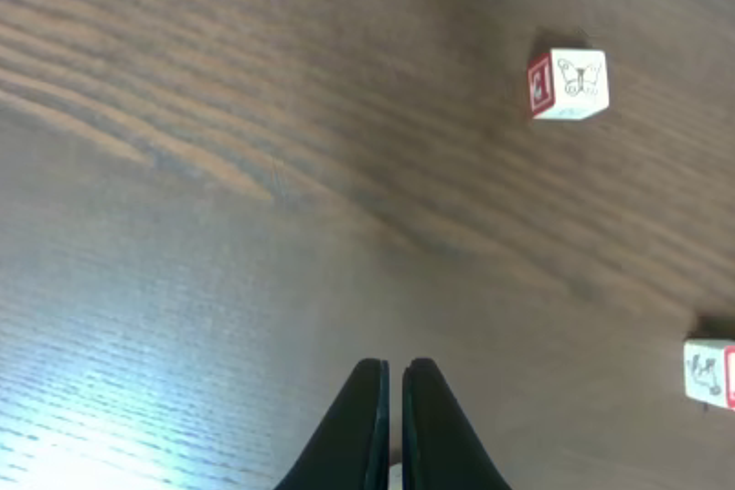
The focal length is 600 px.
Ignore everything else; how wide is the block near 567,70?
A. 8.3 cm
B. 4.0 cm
B
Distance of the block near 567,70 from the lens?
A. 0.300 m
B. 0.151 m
A
